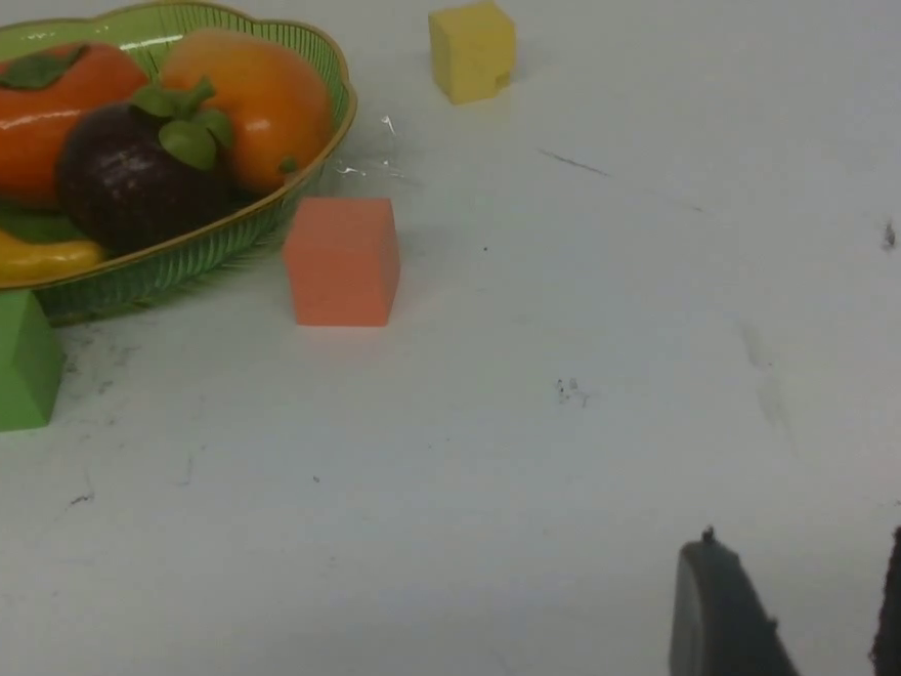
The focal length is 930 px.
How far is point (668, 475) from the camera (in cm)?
30.9
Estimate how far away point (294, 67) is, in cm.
41.5
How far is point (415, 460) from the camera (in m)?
0.319
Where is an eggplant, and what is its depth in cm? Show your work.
Location: (143, 180)
Edges: (58, 198), (230, 137)
Size in the image = √((230 - 58)² + (198 - 137)²) = 182 px
Physical size ≈ 7.3 cm
Depth = focal length × physical size / size in the image = 930 × 7.3 / 182 = 37.3 cm
